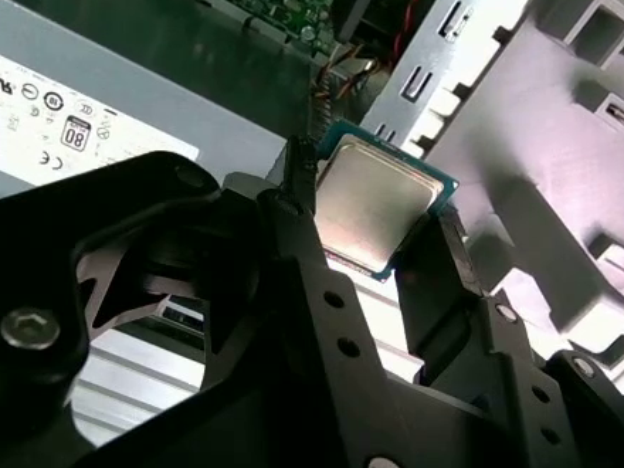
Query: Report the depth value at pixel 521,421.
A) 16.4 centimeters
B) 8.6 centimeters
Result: B
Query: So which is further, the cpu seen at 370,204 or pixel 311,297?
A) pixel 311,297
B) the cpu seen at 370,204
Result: B
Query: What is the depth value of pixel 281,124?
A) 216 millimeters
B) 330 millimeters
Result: A
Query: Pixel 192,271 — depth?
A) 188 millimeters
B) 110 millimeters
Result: B
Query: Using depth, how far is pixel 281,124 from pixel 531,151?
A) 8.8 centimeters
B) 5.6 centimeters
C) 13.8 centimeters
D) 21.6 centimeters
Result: D
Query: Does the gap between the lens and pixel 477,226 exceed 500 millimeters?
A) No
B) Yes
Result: A
